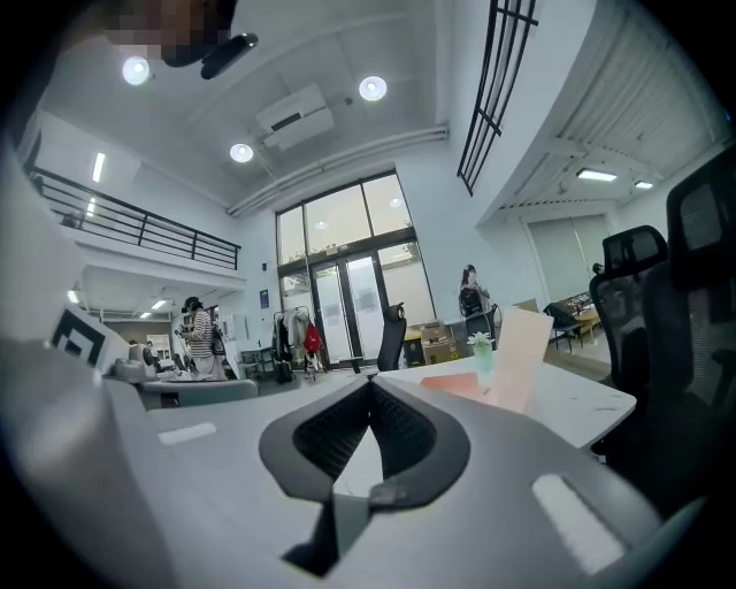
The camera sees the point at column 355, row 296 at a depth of 139in.
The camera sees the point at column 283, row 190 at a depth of 143in.
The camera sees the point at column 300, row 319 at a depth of 125in.
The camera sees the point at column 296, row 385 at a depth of 104in.
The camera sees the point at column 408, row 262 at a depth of 133in.
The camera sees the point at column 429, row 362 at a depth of 87in.
